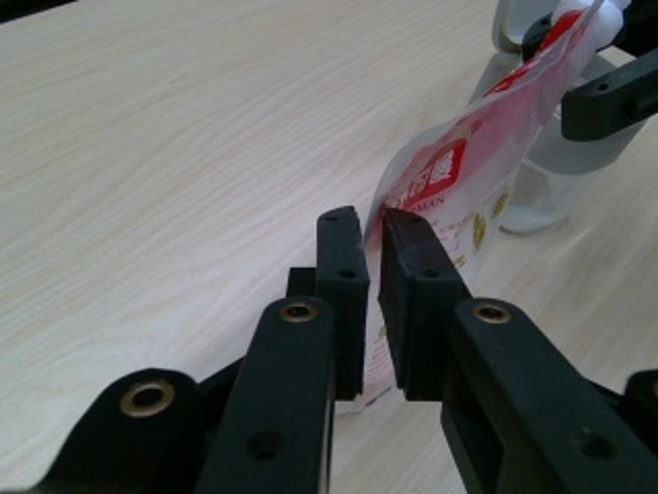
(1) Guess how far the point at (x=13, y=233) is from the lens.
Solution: It's about 11.6 inches away.
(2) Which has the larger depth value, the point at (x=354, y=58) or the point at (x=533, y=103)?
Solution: the point at (x=354, y=58)
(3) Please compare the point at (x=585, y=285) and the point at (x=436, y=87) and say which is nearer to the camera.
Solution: Looks like the point at (x=585, y=285).
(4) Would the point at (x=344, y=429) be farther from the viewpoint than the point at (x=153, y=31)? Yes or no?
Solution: no
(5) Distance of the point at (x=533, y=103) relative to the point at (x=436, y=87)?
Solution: It's about 12.6 inches.
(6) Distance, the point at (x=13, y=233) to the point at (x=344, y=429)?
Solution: Just about 9.7 inches.
